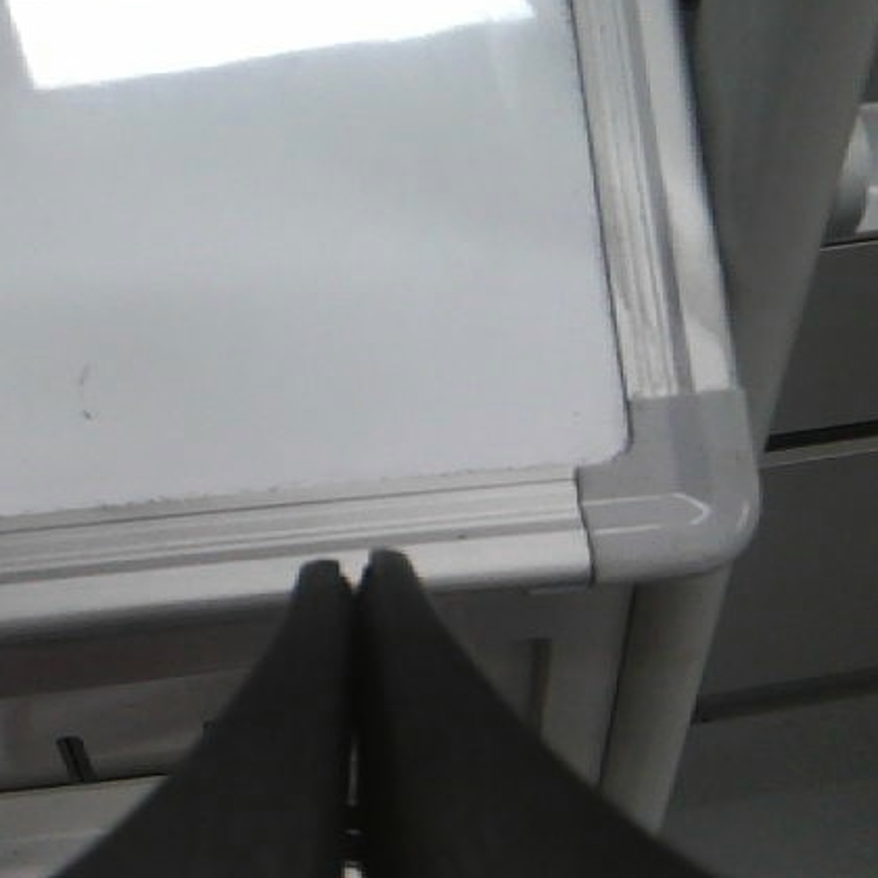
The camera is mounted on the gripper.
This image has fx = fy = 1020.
1. in my own camera frame should I move up or down so I'm pointing straight at the white post at 772,128
Up
2. Operator question: is the white post at 772,128 on the right of the gripper?
Yes
3. Give the along-axis distance from the fingertip plane to the white post at 772,128. A rough figure will do.
Approximately 3 in
